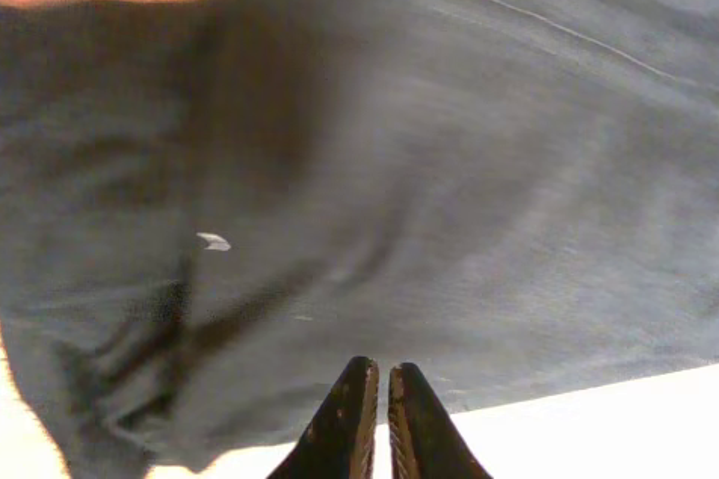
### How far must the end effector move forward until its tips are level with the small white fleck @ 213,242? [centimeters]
Around 4.7 cm.

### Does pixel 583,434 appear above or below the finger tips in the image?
Below.

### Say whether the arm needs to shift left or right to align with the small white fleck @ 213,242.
Left.

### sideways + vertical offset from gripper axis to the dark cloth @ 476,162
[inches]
Right by 1.0 in; up by 0.9 in.

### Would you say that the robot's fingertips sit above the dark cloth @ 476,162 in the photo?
No.

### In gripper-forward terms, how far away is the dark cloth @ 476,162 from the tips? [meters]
Around 0.062 m.

